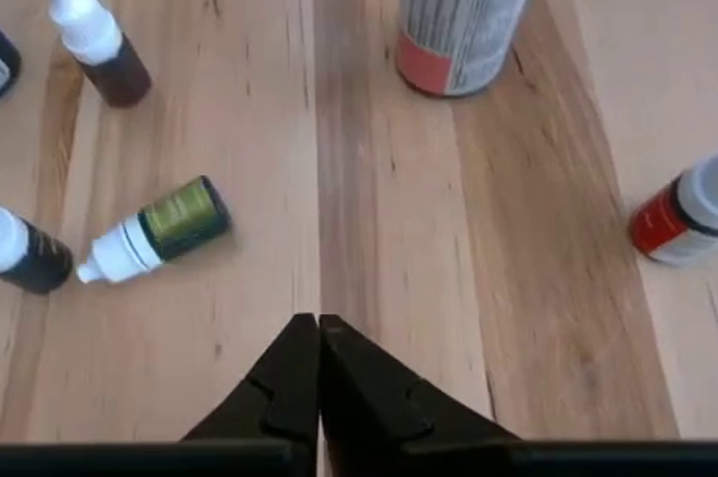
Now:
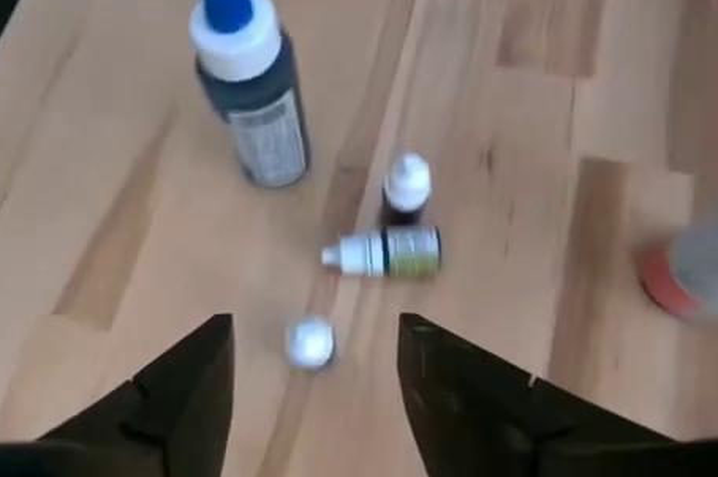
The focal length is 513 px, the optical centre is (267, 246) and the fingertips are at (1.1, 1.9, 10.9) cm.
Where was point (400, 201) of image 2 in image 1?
[79, 48]
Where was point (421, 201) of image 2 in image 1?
[111, 46]
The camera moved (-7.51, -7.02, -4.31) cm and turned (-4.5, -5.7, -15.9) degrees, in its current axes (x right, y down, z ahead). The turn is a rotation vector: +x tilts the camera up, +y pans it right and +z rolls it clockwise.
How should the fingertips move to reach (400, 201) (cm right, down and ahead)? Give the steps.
In image 1: (79, 48)
Lens distortion: small
Without the rotation = (79, 48) rotated by (4.5, 5.7, 15.9) degrees = (195, -32)
Parallax in y = -32 - 201 = -233 px
Pixels from centre = -32 - 246 = -278 px
Depth = (focal length * move down - pixels from centre * move ahead) / parallax = (513 * (-7.02) - (-278) * (-4.31)) / (-233) = (-3601.26 - 1198.18) / (-233) = -4799.44 / (-233) = 20.6 cm
Right of the camera = (x - centre x) * depth / focal length = (400 - 267) * 20.6 / 513 = 5.3 cm
Down from the camera = (y - centre y) * depth / focal length = (201 - 246) * 20.6 / 513 = -1.8 cm
Offset = (right, down, depth) - fingertips = (5.3, -1.8, 20.6) - (1.1, 1.9, 10.9) = (4.2, -3.7, 9.7) cm
If I closed now, would that point be between the fingertips? no
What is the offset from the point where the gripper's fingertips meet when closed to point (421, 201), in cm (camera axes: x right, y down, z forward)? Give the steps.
In image 1: (111, 46)
Lens distortion: small
Without the rotation = (111, 46) rotated by (4.5, 5.7, 15.9) degrees = (227, -26)
Parallax in y = -26 - 201 = -227 px
Pixels from centre = -26 - 246 = -272 px
Depth = (focal length * move down - pixels from centre * move ahead) / parallax = (513 * (-7.02) - (-272) * (-4.31)) / (-227) = (-3601.26 - 1172.32) / (-227) = -4773.58 / (-227) = 21.0 cm
Right of the camera = (x - centre x) * depth / focal length = (421 - 267) * 21.0 / 513 = 6.3 cm
Down from the camera = (y - centre y) * depth / focal length = (201 - 246) * 21.0 / 513 = -1.8 cm
Offset = (right, down, depth) - fingertips = (6.3, -1.8, 21.0) - (1.1, 1.9, 10.9) = (5.2, -3.7, 10.1) cm
If I closed now, would that point be between the fingertips? no
